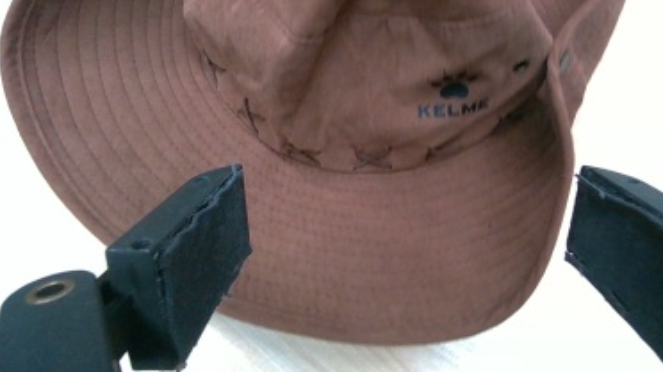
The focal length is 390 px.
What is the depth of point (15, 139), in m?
0.23
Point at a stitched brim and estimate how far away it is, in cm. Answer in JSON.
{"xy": [398, 258], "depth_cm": 19.1}
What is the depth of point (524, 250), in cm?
18.2
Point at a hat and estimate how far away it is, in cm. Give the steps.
Position in the image: (369, 72)
Opposite edges: (27, 144), (571, 144)
Apparent size = 571 - 27 = 544 px
Real size: about 24.1 cm
Distance from the camera = focal length * real size / apparent size = 390 * 24.1 / 544 = 17.3 cm
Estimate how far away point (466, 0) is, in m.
0.15
